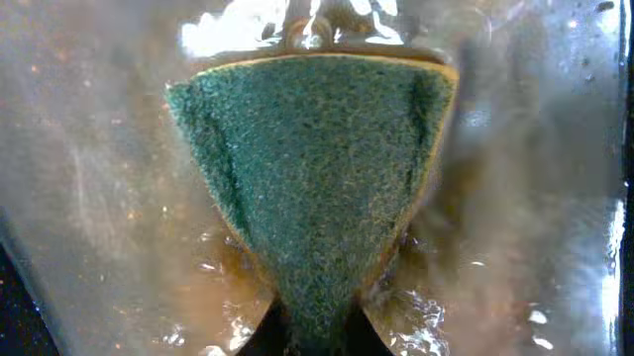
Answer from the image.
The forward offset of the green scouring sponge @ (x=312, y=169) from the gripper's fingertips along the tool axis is 5 mm.
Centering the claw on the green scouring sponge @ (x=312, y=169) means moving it 0 mm left and 38 mm up.
